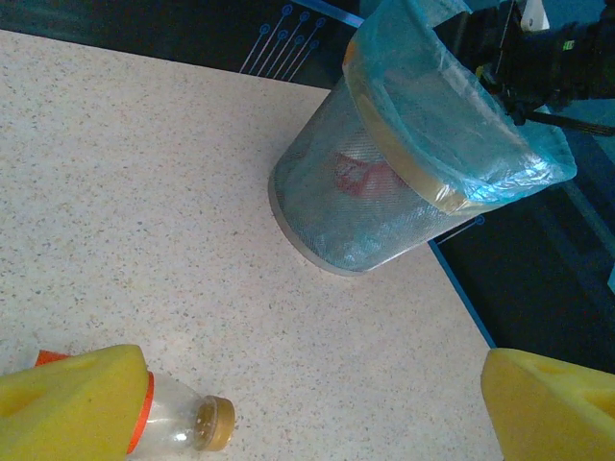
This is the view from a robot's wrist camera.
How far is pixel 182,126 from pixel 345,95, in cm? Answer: That's roughly 22.0 cm.
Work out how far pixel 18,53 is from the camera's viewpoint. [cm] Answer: Close to 39.6 cm.
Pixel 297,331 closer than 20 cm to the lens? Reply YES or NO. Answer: NO.
